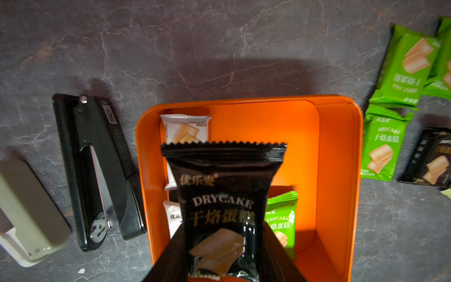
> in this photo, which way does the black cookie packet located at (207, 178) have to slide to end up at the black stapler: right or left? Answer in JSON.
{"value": "left"}
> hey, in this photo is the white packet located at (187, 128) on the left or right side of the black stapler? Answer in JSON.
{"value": "right"}
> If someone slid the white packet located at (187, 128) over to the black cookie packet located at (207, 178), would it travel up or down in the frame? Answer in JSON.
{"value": "down"}
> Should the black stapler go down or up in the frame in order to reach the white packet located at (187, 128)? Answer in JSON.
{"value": "up"}
